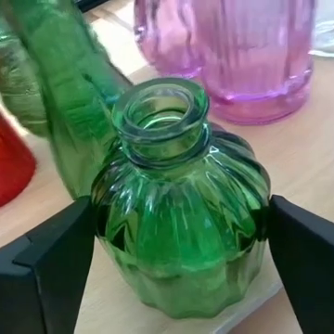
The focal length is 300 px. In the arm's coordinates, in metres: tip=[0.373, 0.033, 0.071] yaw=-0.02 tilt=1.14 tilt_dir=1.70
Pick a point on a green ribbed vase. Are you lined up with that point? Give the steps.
Green ribbed vase: pixel (179, 227)
Going straight down, the gripper lands at: (179, 217)
Error right in the image ~ 0.002 m
Error up in the image ~ -0.013 m
Image right, in the arm's axes = (cos(yaw), sin(yaw)) = (cos(-0.02), sin(-0.02)) = (1.000, -0.020)
Image up, in the arm's axes = (-sin(yaw), cos(yaw)) = (0.020, 1.000)
Move = error right * image right + error up * image up = 0.002 * (1.000, -0.020) + (-0.013) * (0.020, 1.000) = (0.002, -0.013) m
Target = tip + move = (0.373, 0.033) + (0.002, -0.013) = (0.375, 0.020) m
Length of the move = sqrt(0.002**2 + (-0.013)**2) = 0.013 m
Lined up (within 0.02 m)? 0.013 < 0.02, so yes
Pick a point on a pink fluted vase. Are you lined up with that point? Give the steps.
Pink fluted vase: pixel (235, 56)
Going straight down, the gripper lands at: (179, 217)
Error right in the image ~ 0.037 m
Error up in the image ~ 0.091 m
Image right, in the arm's axes = (cos(yaw), sin(yaw)) = (cos(-0.02), sin(-0.02)) = (1.000, -0.020)
Image up, in the arm's axes = (-sin(yaw), cos(yaw)) = (0.020, 1.000)
Move = error right * image right + error up * image up = 0.037 * (1.000, -0.020) + 0.091 * (0.020, 1.000) = (0.039, 0.090) m
Target = tip + move = (0.373, 0.033) + (0.039, 0.090) = (0.412, 0.123) m
Length of the move = sqrt(0.039**2 + 0.090**2) = 0.098 m
Lined up (within 0.02 m)? 0.098 >= 0.02, so no
